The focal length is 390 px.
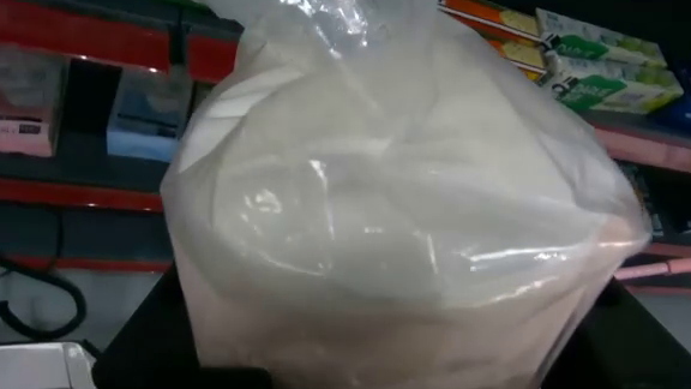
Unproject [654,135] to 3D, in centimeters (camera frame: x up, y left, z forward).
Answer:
(7.9, -41.2, 52.6)

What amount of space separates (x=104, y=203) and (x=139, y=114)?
17.0 centimetres

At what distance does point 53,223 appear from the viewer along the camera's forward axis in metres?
0.933

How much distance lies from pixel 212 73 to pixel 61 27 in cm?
12.2

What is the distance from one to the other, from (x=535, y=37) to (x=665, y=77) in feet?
0.661

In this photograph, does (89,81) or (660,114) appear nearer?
(660,114)

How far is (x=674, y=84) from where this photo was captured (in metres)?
0.498

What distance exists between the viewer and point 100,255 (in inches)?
37.89

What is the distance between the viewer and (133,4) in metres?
0.333

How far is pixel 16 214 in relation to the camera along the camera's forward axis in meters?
0.910

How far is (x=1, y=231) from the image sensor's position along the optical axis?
89.4 cm

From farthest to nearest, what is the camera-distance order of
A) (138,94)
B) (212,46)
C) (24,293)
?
(24,293)
(138,94)
(212,46)

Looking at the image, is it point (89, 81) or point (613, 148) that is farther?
point (89, 81)

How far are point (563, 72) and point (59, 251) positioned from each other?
1.082 m

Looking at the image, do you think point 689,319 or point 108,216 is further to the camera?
point 689,319

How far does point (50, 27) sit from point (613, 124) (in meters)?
0.613

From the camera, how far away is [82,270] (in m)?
0.990

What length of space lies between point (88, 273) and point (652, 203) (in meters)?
1.498

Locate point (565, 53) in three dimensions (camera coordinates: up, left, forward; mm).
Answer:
(162, -253, 454)

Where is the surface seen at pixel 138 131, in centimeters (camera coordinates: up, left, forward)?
(10.7, 35.5, 66.8)

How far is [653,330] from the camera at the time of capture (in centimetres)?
7.8

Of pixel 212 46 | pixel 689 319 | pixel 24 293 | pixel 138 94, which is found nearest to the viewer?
pixel 212 46

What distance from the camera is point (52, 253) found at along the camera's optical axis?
920 mm
